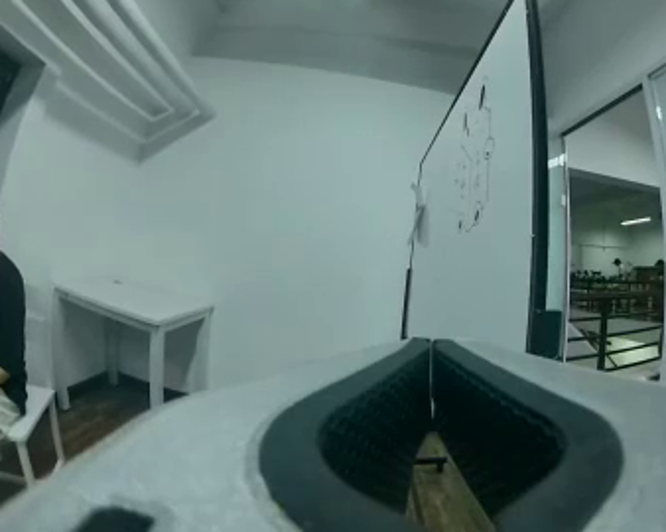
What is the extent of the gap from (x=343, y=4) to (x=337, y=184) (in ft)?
5.838

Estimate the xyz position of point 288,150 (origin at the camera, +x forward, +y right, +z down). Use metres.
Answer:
(2.119, -0.350, -0.817)

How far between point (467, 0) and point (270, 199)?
246.3 centimetres

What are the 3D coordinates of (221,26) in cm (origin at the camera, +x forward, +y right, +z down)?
(223.7, -116.8, -205.9)

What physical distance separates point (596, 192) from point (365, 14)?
107.78 inches

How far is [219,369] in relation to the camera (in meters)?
2.172

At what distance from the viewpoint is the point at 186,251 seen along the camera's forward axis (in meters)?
2.181

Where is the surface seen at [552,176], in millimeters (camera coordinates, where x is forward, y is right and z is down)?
(1860, 1723, -668)

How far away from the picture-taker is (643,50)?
88.2 cm

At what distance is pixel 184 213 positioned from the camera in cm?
218.1

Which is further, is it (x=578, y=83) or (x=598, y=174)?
(x=598, y=174)

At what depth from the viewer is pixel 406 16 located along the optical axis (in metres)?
2.082

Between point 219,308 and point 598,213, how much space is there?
3.163m

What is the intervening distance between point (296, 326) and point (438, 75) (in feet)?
7.439

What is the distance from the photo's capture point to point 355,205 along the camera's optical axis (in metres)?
2.080

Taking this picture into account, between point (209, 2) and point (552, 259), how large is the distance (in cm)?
368.4

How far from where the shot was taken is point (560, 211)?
1855 mm

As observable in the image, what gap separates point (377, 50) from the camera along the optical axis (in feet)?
6.919

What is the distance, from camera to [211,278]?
2165 millimetres
